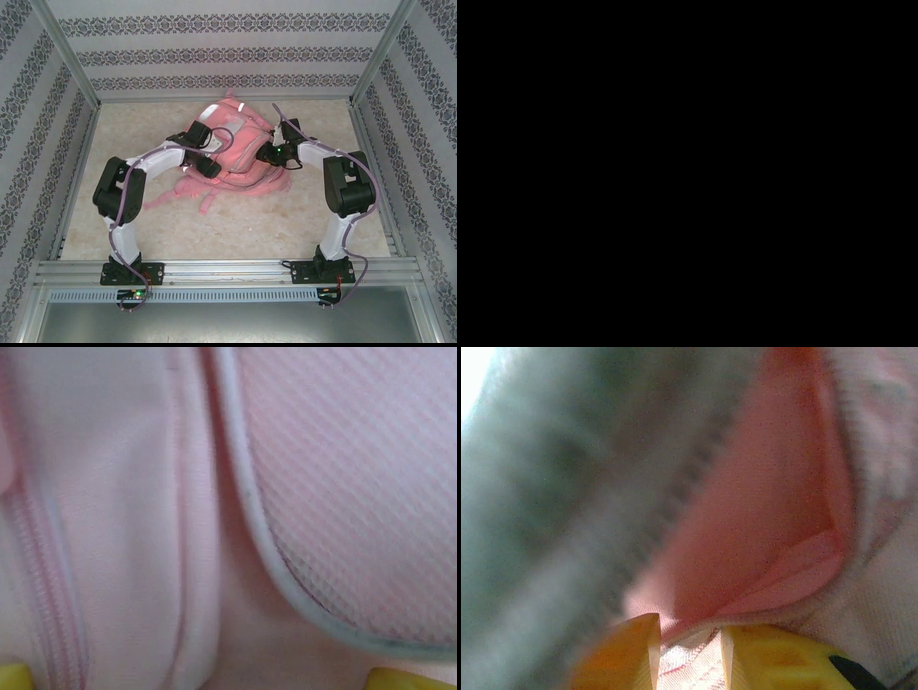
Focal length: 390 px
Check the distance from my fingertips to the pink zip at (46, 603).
Around 1.6 inches, I'd say.
